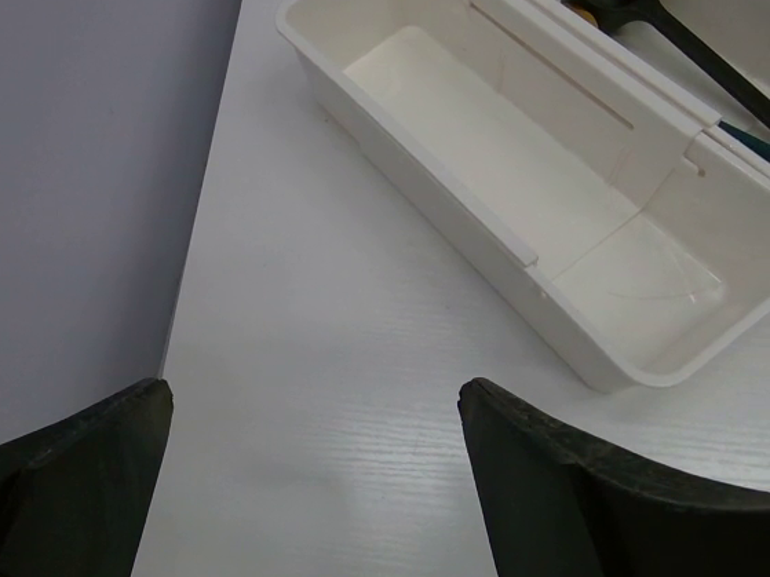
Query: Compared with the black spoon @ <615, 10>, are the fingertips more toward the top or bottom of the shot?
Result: bottom
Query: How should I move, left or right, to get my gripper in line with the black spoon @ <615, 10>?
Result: right
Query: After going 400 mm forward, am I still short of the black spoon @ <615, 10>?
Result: no
